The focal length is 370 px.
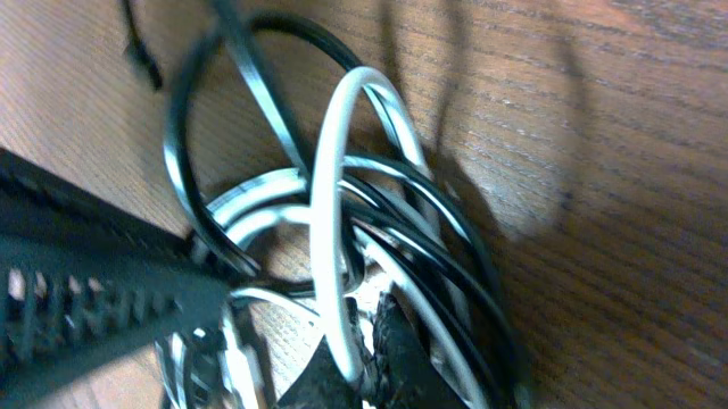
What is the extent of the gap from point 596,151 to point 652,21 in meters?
0.027

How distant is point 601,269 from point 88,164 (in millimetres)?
230

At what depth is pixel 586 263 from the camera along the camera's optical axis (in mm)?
81

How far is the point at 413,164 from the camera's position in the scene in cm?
9.5

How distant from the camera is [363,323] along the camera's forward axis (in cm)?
10.8

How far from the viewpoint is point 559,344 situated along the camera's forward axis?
0.084m

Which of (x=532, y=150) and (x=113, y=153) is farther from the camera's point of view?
(x=113, y=153)

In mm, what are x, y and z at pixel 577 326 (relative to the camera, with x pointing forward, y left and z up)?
(82, -49, -28)

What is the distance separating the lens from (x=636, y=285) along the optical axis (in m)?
0.076

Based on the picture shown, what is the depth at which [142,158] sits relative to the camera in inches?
6.60

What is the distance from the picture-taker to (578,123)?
0.264 ft

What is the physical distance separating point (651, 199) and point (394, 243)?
0.184 feet

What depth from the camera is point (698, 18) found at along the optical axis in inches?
2.76

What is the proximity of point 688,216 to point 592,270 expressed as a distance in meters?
0.020

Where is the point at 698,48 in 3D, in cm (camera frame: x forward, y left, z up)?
(7.0, -6.5, 3.0)

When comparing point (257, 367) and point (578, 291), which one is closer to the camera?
point (578, 291)

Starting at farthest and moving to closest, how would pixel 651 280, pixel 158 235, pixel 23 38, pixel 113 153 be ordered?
pixel 23 38 > pixel 113 153 > pixel 158 235 > pixel 651 280

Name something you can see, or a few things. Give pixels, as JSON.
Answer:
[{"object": "white cable", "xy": [337, 194]}]
